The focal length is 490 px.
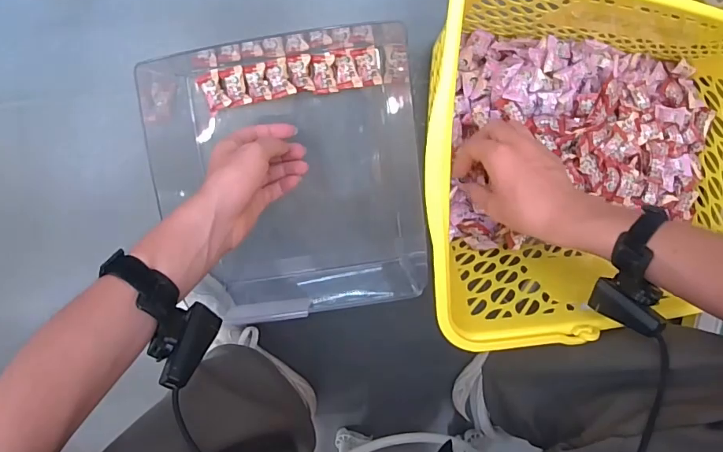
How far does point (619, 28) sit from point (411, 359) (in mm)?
523

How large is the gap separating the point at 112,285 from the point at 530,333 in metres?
0.330

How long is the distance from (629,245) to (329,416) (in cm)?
50.8

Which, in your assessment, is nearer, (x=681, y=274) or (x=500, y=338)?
(x=681, y=274)

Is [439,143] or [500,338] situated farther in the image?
[500,338]

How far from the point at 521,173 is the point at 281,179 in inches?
9.22

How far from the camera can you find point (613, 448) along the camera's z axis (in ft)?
1.014

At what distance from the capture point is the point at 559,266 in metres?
0.498

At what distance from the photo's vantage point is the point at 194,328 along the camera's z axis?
0.356 m

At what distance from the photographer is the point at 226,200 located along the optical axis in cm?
38.2

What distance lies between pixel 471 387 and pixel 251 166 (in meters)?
0.430

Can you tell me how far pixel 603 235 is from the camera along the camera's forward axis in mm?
356

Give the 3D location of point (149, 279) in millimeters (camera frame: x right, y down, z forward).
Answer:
(-150, 39, 318)

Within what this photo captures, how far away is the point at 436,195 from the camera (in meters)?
0.339

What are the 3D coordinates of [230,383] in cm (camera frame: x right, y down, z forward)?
(-13.1, 15.9, 45.7)

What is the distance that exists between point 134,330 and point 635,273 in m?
0.368

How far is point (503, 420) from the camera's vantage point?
52.7 centimetres

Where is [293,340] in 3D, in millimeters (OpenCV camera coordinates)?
(-90, 153, 627)

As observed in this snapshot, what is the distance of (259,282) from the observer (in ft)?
2.003

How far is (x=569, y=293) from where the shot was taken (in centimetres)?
44.3
